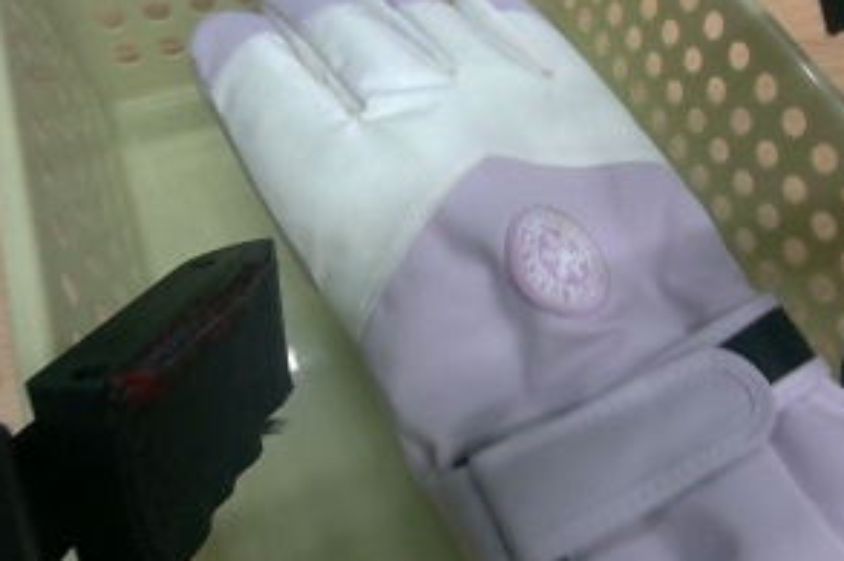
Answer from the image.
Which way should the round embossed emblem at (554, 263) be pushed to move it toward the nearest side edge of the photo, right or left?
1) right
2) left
1) right
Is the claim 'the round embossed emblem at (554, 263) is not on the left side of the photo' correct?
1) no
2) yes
2) yes
